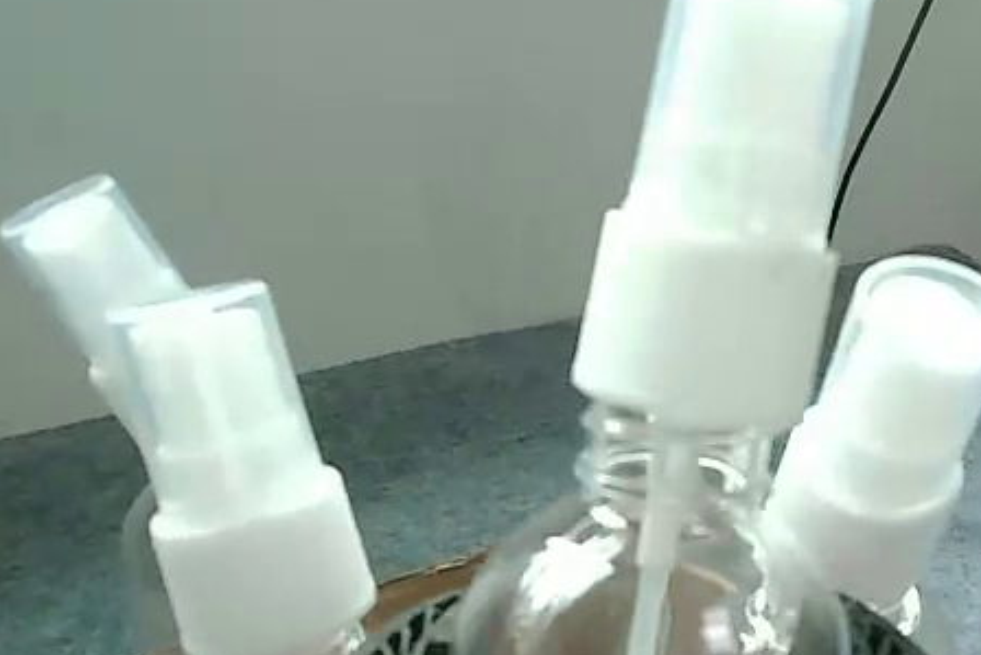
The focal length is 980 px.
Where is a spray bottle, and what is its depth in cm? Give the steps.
Pixel: (255, 533)
Endpoints: (158, 561), (363, 547)
Size in the image = √((363 − 158)² + (561 − 547)²) = 205 px
True size ≈ 2.5 cm
Distance = focal length × true size / size in the image = 980 × 2.5 / 205 = 12.0 cm
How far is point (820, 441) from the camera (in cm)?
12.1
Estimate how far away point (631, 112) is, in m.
0.442
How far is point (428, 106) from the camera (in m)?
0.401
